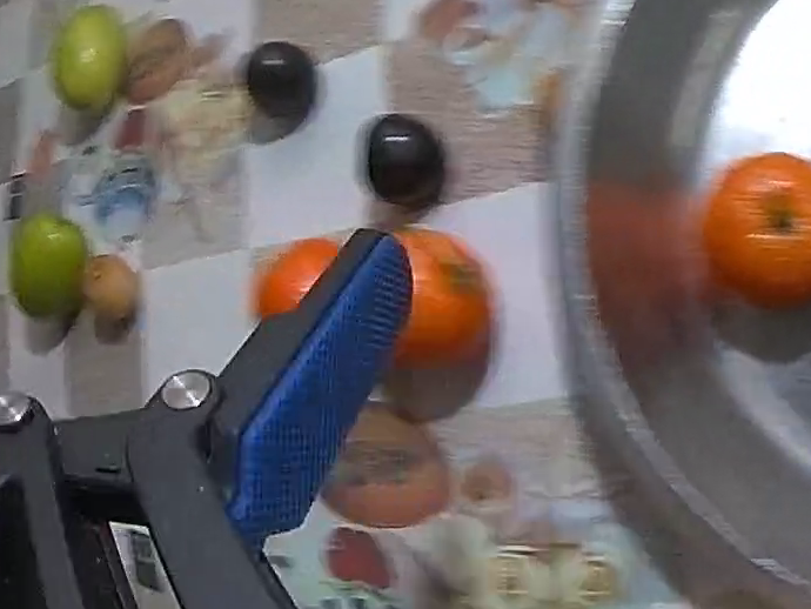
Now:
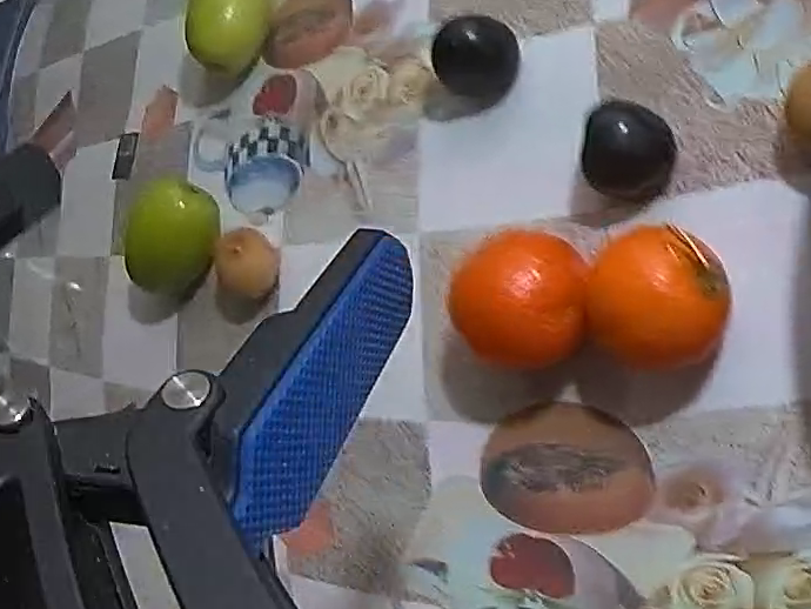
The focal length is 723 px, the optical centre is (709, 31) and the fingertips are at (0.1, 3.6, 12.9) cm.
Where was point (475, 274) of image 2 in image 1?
[272, 284]
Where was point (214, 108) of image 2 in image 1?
[83, 146]
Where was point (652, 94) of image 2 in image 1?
[434, 108]
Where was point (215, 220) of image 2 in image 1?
[83, 249]
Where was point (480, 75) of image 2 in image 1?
[288, 99]
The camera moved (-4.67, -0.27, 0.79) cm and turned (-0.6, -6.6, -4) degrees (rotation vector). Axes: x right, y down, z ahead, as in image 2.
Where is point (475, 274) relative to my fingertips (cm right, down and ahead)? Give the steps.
Same point in image 1: (272, 284)
Lens distortion: too large to triangulate
Depth ≈ 17.1 cm
Right of the camera ≈ -6.0 cm
Down from the camera ≈ 6.2 cm
From the fingertips = (right, down, depth) - fingertips = (-6.0, 6.2, 17.1) - (0.1, 3.6, 12.9) = (-6.1, 2.6, 4.2) cm
Would the fingertips close on that exact spot? no
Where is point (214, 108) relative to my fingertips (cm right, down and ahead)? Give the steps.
Same point in image 1: (83, 146)
Lens distortion: too large to triangulate
Depth ≈ 26.3 cm
Right of the camera ≈ -21.9 cm
Down from the camera ≈ 3.4 cm
From the fingertips = (right, down, depth) - fingertips = (-21.9, 3.4, 26.3) - (0.1, 3.6, 12.9) = (-22.0, -0.2, 13.4) cm
Would the fingertips close on that exact spot? no
